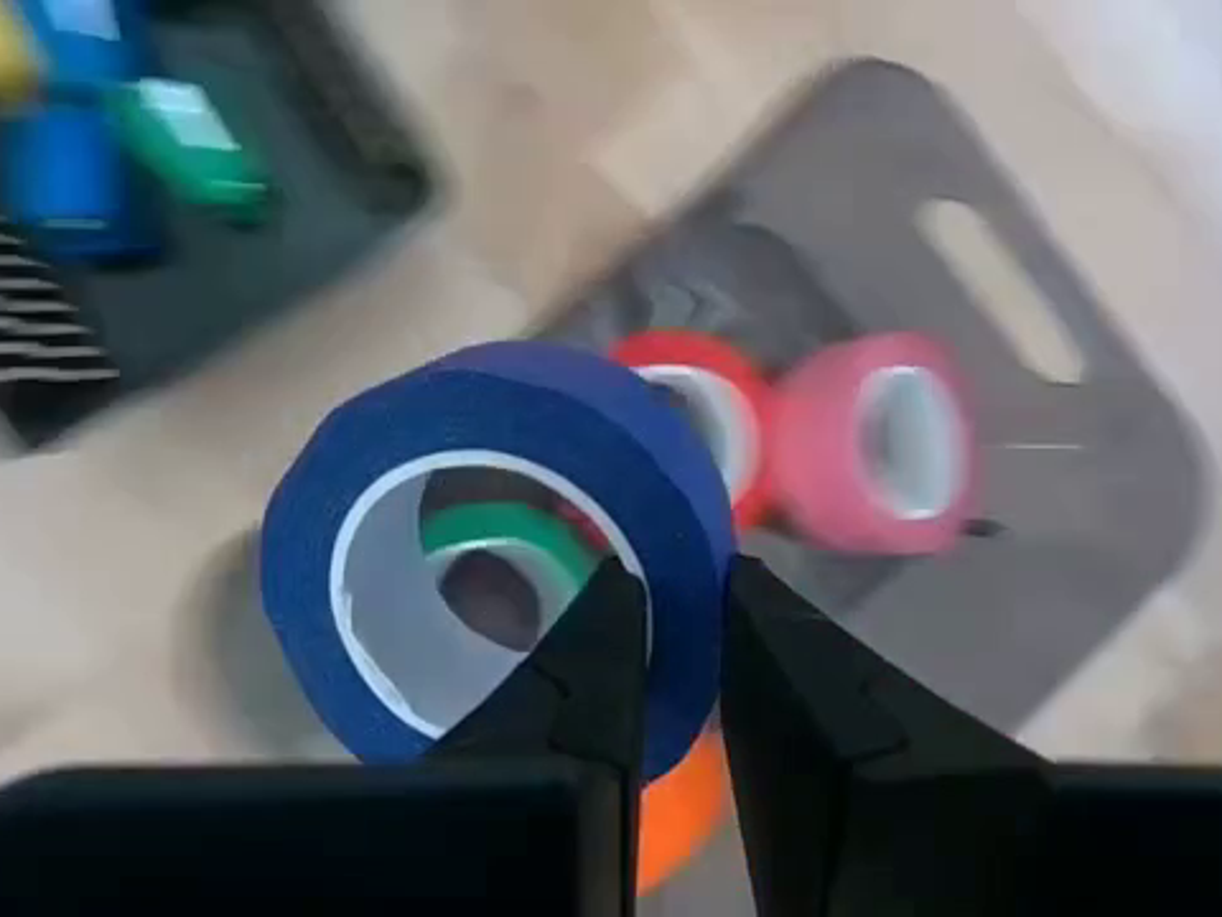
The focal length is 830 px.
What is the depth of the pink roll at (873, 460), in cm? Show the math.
Physical span ≈ 5.8 cm
Endpoints: (873, 337), (873, 551)
Span in pixels = 551 - 337 = 214 px
Distance = focal length × physical span / span in pixels = 830 × 5.8 / 214 = 22.5 cm
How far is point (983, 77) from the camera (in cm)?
27.5
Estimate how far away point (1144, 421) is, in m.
0.282
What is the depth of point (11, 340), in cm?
19.1
